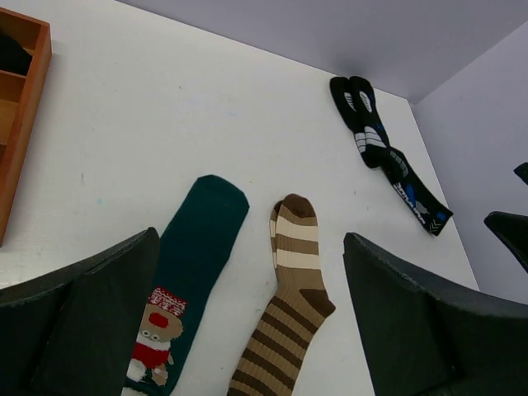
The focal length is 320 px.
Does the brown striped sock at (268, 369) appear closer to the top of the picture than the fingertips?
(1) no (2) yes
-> 1
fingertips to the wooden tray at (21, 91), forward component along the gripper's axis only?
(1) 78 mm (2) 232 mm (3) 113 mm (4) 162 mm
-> 2
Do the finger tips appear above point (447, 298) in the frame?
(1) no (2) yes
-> 2
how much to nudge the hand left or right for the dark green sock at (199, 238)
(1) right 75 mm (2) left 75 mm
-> 2
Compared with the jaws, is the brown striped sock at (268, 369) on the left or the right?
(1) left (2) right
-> 2
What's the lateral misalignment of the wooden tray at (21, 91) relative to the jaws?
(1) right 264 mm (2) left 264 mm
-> 2
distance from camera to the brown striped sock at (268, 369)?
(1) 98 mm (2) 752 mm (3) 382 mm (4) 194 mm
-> 3
